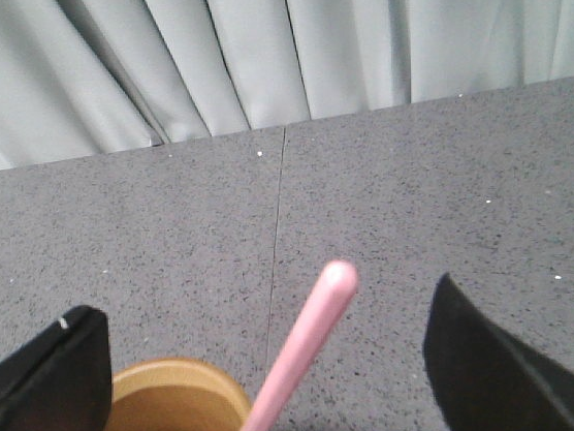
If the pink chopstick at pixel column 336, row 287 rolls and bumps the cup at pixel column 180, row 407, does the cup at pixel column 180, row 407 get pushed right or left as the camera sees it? Left
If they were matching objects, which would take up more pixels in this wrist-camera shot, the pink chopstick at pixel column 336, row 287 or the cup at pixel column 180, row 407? The pink chopstick
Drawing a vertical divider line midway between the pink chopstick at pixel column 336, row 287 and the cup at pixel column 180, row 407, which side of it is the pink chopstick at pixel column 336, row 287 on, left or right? Right
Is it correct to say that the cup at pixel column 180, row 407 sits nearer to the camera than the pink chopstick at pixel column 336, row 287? No
